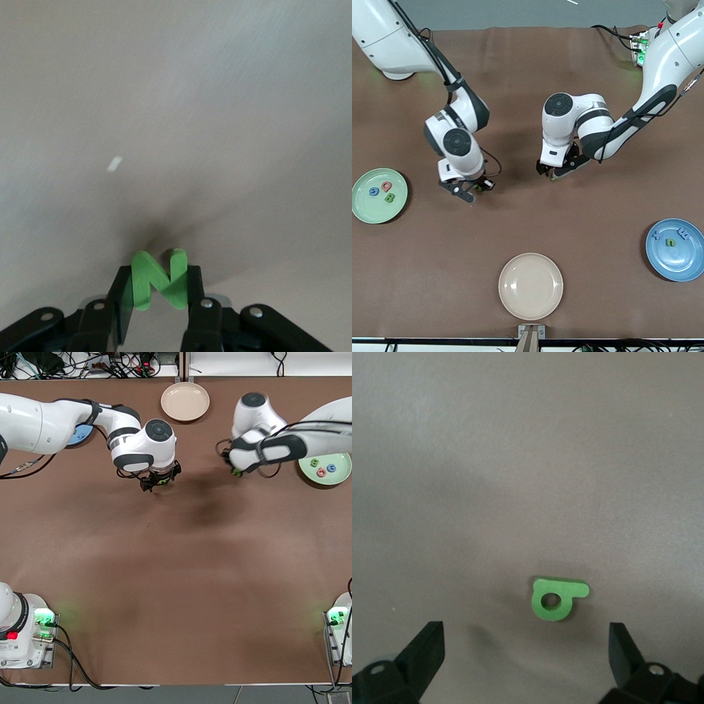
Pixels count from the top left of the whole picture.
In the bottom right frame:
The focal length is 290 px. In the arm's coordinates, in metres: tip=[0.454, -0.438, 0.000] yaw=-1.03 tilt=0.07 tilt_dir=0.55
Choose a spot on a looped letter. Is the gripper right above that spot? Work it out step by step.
Looped letter: pixel (557, 599)
Where the gripper would land: (527, 633)
Error right in the image ≈ 0.019 m
Error up in the image ≈ 0.021 m
Image right, in the arm's axes = (cos(yaw), sin(yaw)) = (cos(-1.03), sin(-1.03)) = (0.515, -0.857)
Image up, in the arm's axes = (-sin(yaw), cos(yaw)) = (0.857, 0.515)
Move = error right × image right + error up × image up = 0.019 × (0.515, -0.857) + 0.021 × (0.857, 0.515) = (0.028, -0.005) m
Goal = tip + move = (0.454, -0.438) + (0.028, -0.005) = (0.482, -0.443) m
Length of the move = √(0.028² + (-0.005)²) = 0.028 m
Lined up (within 0.02 m)? 0.028 ≥ 0.02, so no
